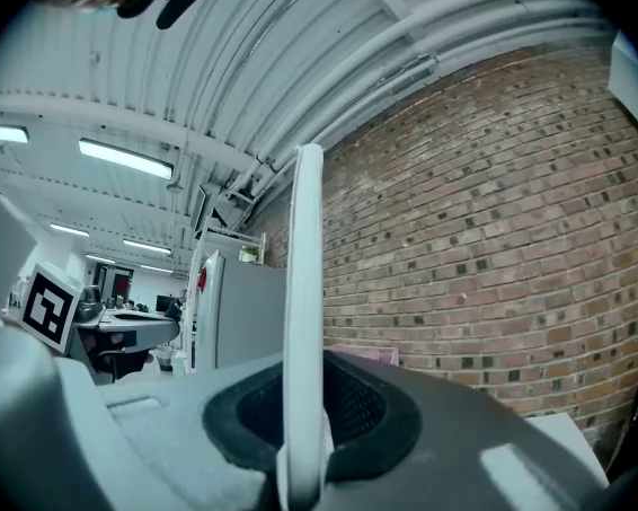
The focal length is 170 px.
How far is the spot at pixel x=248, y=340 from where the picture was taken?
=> Somewhere near 0.872 meters.
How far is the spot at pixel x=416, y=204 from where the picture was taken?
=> Somewhere near 0.753 meters.
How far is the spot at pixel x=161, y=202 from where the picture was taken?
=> Somewhere near 2.311 meters.
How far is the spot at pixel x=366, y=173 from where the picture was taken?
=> Somewhere near 1.026 meters.
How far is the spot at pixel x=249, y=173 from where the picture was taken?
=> Somewhere near 1.550 meters.
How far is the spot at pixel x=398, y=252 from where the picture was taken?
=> Somewhere near 0.774 meters.
